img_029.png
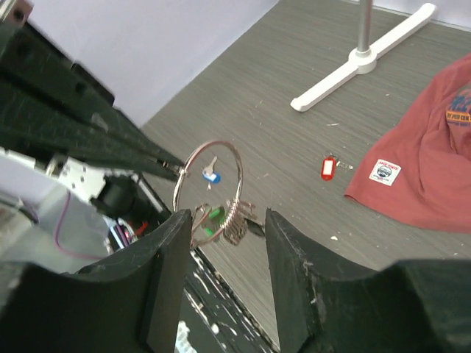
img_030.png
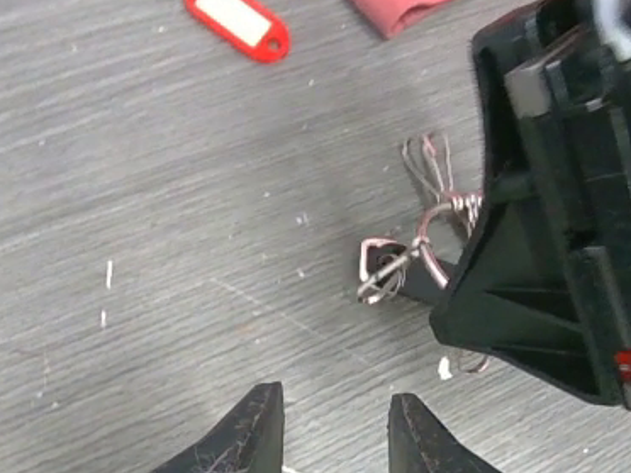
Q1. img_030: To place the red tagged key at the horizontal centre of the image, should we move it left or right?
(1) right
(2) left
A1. (1)

